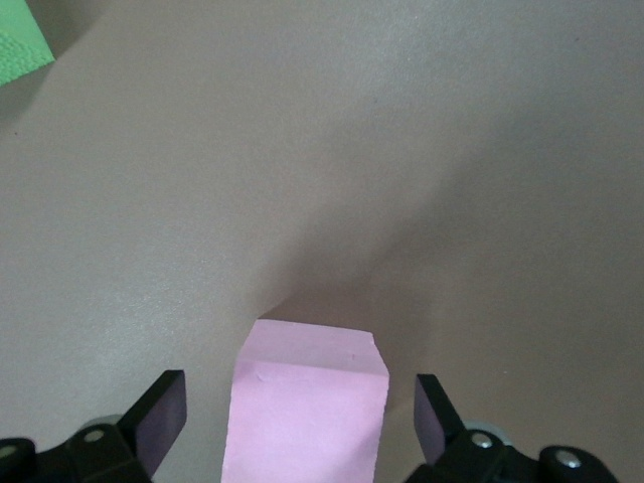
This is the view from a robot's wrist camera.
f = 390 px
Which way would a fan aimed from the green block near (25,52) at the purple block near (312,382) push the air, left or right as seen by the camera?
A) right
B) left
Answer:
A
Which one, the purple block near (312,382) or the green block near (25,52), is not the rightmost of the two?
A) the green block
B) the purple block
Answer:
A
